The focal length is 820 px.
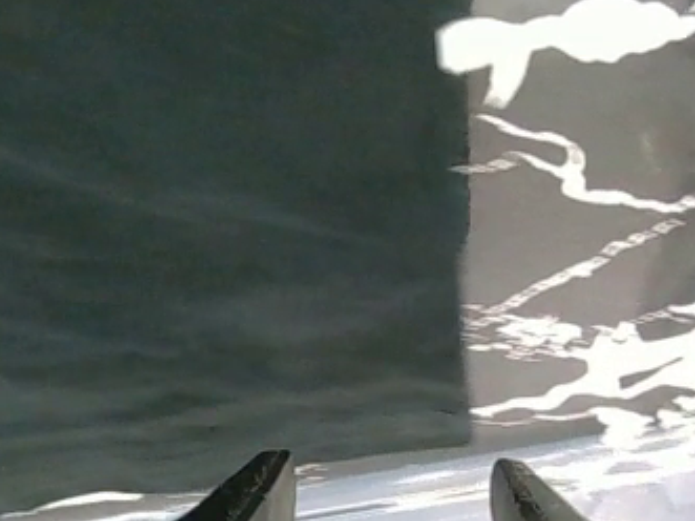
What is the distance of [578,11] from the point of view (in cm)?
9.4

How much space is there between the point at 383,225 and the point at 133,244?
0.036 m

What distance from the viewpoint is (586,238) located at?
13.1cm

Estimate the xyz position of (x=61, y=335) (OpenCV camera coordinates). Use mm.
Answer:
(-46, 12, 135)

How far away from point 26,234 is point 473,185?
61 mm

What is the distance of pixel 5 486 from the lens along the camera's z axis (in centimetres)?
18.3

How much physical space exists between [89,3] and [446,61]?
3.9cm

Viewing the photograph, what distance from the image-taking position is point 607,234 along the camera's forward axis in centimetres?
13.1

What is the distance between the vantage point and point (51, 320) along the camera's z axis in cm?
13.1

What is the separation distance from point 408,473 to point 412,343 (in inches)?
2.74

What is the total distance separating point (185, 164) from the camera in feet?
0.349

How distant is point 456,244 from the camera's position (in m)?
0.128

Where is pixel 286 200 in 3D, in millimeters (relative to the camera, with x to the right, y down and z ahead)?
(-8, -8, 114)

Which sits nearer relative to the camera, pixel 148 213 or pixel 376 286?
pixel 148 213

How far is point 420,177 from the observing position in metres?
0.115

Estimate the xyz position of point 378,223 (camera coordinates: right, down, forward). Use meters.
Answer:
(0.005, -0.005, 0.122)

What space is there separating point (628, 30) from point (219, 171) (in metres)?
0.053

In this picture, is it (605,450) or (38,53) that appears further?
(605,450)

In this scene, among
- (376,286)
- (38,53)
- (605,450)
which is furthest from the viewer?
(605,450)

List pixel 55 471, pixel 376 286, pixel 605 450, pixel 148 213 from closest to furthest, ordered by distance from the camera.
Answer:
pixel 148 213
pixel 376 286
pixel 55 471
pixel 605 450

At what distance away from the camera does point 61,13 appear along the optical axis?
3.43 inches

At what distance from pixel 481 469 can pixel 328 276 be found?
0.106 m

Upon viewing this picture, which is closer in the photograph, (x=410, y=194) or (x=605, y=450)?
(x=410, y=194)
